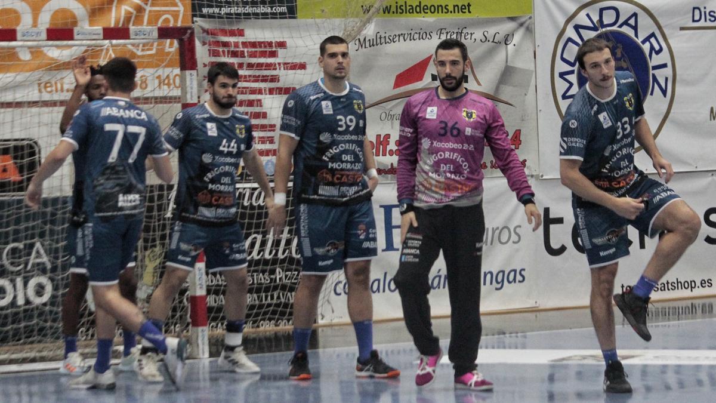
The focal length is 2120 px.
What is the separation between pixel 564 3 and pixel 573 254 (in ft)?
7.78

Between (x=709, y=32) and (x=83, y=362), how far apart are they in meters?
9.06

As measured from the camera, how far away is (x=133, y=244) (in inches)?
505

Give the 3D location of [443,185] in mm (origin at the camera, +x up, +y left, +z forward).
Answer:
(92, -488, 12156)

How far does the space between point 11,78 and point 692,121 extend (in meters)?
7.31

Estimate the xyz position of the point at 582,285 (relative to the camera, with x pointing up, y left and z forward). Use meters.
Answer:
(-0.80, -2.15, 20.28)

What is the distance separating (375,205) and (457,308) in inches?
261

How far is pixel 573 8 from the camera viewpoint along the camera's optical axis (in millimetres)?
20047

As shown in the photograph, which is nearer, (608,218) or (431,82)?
(608,218)

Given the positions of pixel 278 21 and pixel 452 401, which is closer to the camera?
pixel 452 401

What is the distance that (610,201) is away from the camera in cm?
1159

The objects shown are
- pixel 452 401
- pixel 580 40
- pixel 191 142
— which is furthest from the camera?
pixel 580 40

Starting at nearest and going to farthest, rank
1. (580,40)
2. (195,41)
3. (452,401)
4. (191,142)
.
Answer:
(452,401) < (191,142) < (195,41) < (580,40)

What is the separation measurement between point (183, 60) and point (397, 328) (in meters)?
3.77

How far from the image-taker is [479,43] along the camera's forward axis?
765 inches

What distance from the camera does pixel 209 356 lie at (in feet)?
51.7

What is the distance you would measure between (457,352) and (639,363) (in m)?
1.99

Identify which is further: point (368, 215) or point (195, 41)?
point (195, 41)

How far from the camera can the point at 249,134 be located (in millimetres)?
14047

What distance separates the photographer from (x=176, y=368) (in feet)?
40.6

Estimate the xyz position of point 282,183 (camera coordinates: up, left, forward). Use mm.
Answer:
(111, 470, 13187)

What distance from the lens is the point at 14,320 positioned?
1684cm

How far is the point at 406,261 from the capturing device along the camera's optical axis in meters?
12.1
